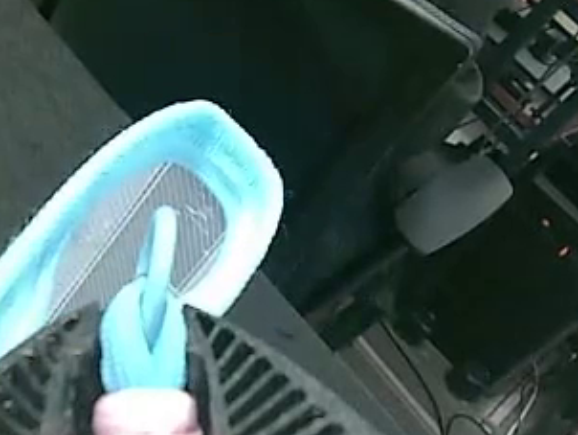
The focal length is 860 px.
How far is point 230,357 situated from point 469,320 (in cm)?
167.5

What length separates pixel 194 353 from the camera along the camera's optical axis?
12.2cm

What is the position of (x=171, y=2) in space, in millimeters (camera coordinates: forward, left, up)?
(692, 96, 175)

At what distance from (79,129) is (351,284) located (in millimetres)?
561

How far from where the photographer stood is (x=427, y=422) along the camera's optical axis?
1.640 metres

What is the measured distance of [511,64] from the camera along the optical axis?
3.894ft

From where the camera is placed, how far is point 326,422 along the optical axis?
107mm

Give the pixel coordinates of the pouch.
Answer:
(173, 196)

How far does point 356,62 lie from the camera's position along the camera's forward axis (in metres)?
0.623

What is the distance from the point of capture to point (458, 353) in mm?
1782

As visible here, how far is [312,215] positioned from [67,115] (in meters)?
0.342

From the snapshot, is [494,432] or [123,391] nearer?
[123,391]

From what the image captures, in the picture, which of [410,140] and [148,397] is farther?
[410,140]

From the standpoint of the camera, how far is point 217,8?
2.191ft

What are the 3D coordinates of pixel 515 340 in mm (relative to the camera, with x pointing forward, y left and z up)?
(1715, -436, -236)

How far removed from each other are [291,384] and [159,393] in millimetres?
18

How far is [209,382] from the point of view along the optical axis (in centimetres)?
11.5

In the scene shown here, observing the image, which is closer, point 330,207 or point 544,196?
point 330,207
